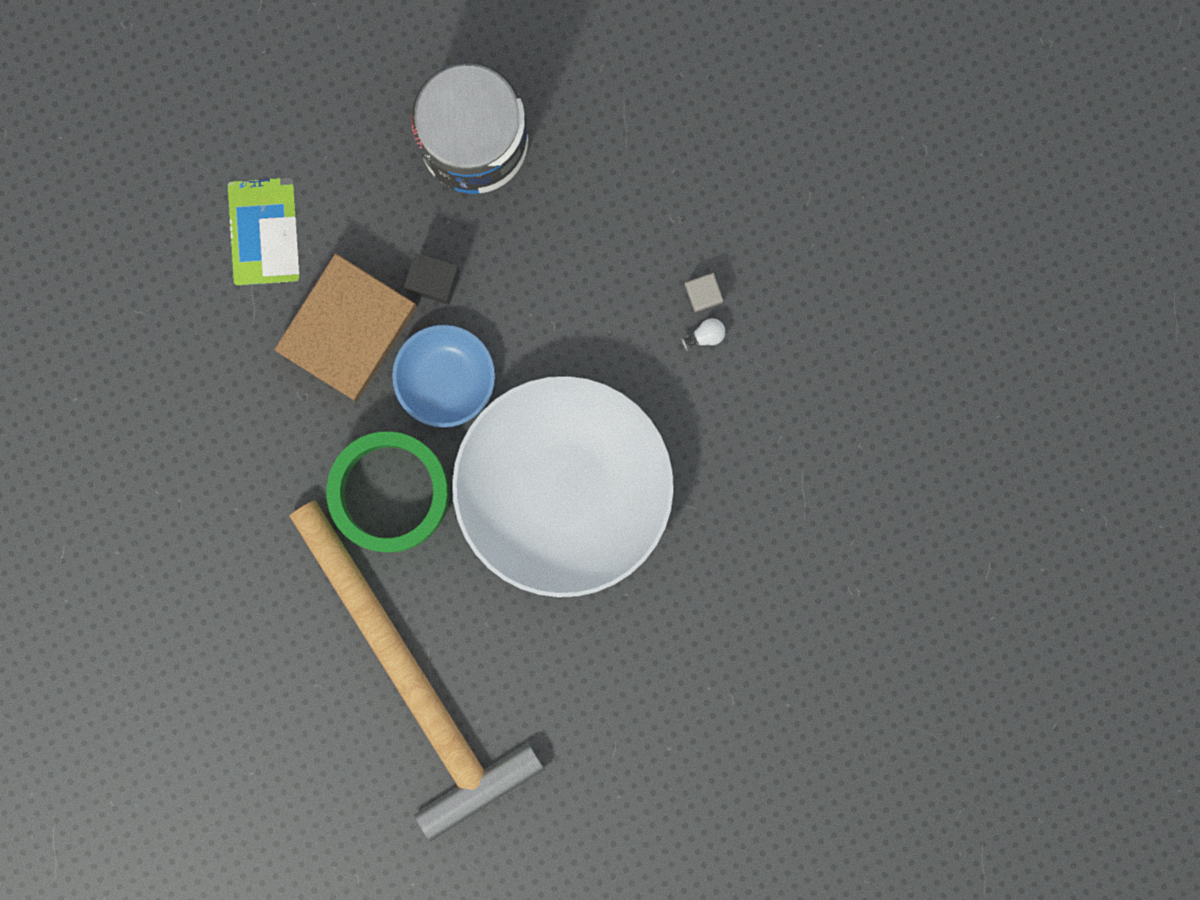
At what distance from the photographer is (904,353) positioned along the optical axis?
8.785 ft

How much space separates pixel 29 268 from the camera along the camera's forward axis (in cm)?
268.1

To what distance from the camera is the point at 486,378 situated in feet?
8.732

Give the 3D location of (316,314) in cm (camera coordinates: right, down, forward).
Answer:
(-23.1, -11.1, 264.1)

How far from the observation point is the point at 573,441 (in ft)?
8.762

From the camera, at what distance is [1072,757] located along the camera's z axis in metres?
2.665

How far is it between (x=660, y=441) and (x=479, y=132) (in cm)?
29.6

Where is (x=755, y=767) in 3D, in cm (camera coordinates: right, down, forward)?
(12.8, 26.2, 266.4)

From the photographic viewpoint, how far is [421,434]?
8.777 ft

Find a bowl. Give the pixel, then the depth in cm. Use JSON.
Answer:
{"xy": [562, 486], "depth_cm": 266.9}

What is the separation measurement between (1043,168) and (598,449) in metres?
0.437

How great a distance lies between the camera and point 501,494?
2667mm

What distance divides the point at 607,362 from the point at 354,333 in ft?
0.693

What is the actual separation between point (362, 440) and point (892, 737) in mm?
500

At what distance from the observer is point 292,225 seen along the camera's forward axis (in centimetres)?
268.1
